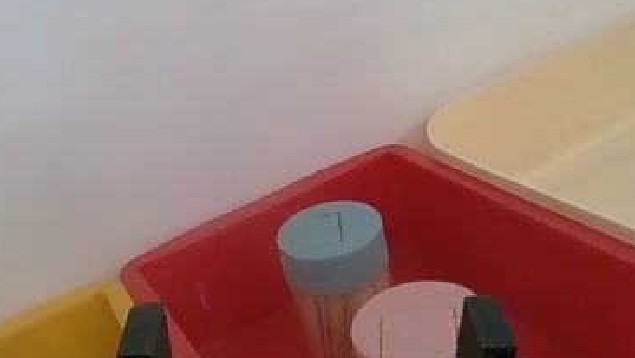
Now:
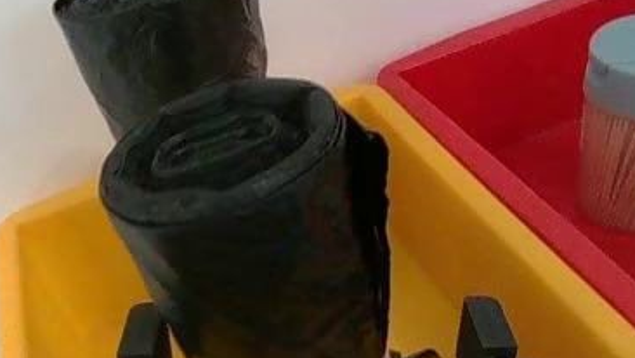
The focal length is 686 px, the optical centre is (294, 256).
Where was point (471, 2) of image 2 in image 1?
[203, 200]
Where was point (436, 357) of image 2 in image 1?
out of view
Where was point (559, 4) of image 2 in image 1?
[284, 193]
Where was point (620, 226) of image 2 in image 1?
out of view
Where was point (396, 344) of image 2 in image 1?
out of view
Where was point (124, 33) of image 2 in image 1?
out of view
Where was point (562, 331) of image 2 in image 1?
out of view
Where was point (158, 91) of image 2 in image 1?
out of view
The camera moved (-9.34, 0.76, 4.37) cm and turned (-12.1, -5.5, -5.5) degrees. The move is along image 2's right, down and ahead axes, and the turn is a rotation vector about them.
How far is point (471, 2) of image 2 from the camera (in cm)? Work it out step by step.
In image 1: (203, 200)
Lens distortion: small
Corrected for the turn = (203, 200) rotated by (12.1, 5.5, 5.5) degrees = (280, 45)
Parallax in x = 280 - 471 = -191 px
Pixels from centre = 280 - 294 = -14 px
Depth = (focal length * move right - pixels from centre * move ahead) / parallax = (686 * (-9.34) - (-14) * 4.37) / (-191) = (-6407.24 - (-61.18)) / (-191) = -6346.06 / (-191) = 33.2 cm
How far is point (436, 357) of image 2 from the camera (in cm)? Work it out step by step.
In image 1: out of view, so can't triangulate
Depth by eye ~ 27.8 cm
